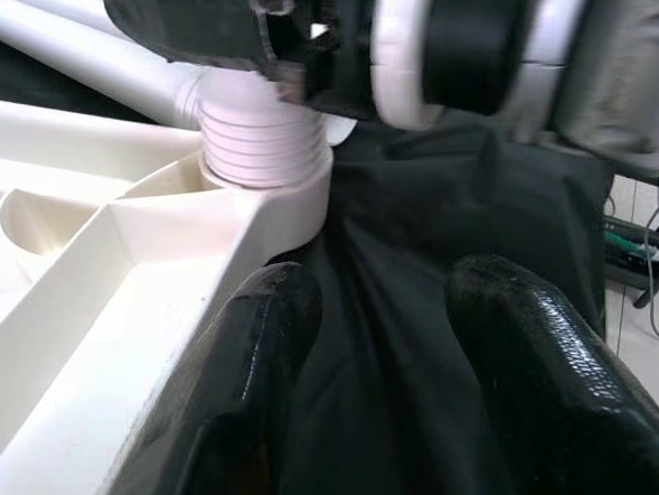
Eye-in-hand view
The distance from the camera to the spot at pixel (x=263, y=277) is ninety millimetres.
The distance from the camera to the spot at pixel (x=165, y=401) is sixty-two millimetres.
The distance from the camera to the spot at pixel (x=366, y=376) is one hundred fifty-seven millimetres.
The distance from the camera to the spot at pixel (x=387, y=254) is two hundred millimetres.
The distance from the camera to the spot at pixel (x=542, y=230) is two hundred thirteen millimetres.
